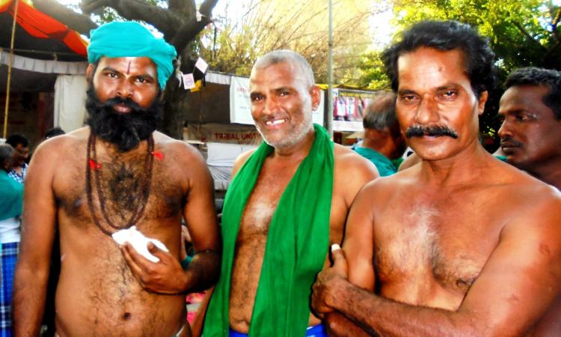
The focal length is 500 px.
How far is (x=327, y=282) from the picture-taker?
2.07 metres

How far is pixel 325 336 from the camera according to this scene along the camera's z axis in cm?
271

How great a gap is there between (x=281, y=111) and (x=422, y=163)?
1054 millimetres

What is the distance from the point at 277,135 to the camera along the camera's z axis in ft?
9.86

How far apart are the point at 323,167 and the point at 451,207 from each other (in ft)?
3.40

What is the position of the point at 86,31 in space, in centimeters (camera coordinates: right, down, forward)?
(-354, -250, 903)

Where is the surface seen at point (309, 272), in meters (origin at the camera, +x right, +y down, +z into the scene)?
(0.16, 0.56, 2.69)

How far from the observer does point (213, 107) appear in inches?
509

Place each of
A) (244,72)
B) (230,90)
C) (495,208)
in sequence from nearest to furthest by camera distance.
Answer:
1. (495,208)
2. (230,90)
3. (244,72)

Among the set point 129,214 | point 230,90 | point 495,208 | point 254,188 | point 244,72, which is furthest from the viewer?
point 244,72

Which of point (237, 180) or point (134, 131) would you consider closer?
point (134, 131)

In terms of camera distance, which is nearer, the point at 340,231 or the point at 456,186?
the point at 456,186

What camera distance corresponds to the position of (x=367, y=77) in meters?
20.5

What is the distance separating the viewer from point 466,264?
188cm

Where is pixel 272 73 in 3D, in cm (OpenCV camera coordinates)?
(-5, -58, 306)

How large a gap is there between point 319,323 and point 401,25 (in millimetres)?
13771

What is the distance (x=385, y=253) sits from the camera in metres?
2.13

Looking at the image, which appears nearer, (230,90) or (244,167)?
(244,167)

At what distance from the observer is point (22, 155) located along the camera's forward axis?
6984 millimetres

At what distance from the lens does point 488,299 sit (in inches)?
66.6

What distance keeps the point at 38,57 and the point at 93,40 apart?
7.63 meters

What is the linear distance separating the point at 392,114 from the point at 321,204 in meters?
1.78

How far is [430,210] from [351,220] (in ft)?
1.21
